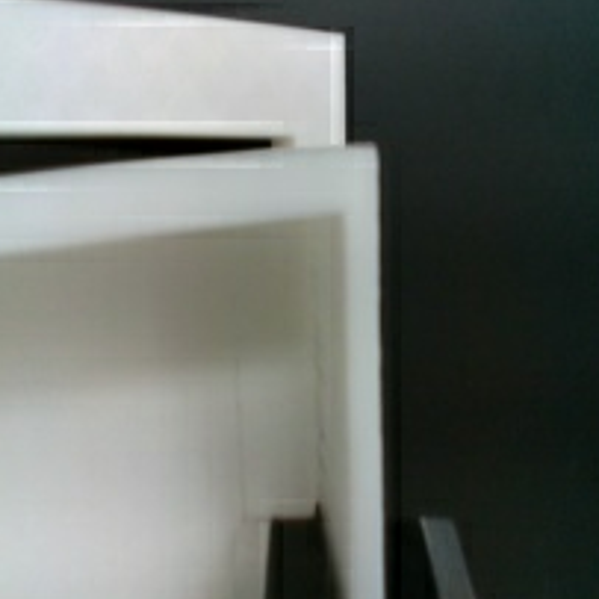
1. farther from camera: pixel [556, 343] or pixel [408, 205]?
pixel [556, 343]
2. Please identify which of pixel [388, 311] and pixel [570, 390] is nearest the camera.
pixel [388, 311]
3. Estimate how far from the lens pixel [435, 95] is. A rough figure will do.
~22 centimetres
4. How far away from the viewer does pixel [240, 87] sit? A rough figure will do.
~16 centimetres
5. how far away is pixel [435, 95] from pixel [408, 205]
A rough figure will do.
~3 centimetres
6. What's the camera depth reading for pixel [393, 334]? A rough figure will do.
~22 centimetres
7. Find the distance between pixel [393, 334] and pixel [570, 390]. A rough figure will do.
~12 centimetres
